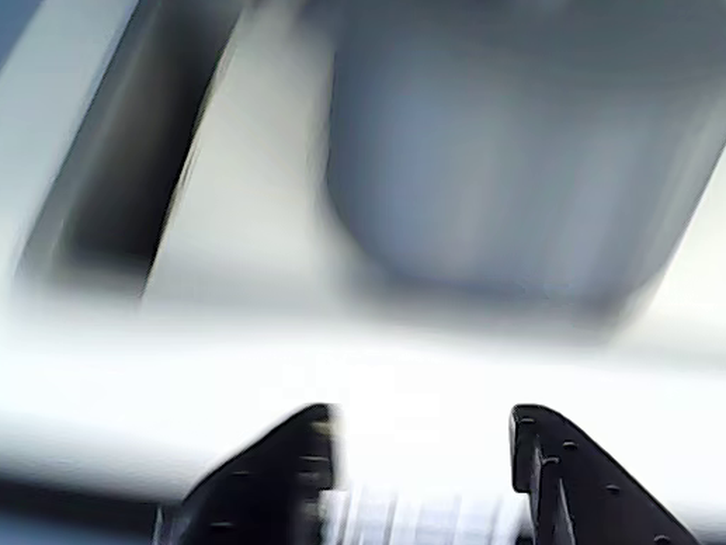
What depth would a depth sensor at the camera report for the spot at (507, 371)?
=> Roughly 208 millimetres from the viewpoint.
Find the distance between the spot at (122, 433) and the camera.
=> About 190 millimetres from the camera.
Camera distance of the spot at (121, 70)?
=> The spot at (121, 70) sits about 266 millimetres away.
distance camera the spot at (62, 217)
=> Looks like 228 millimetres.
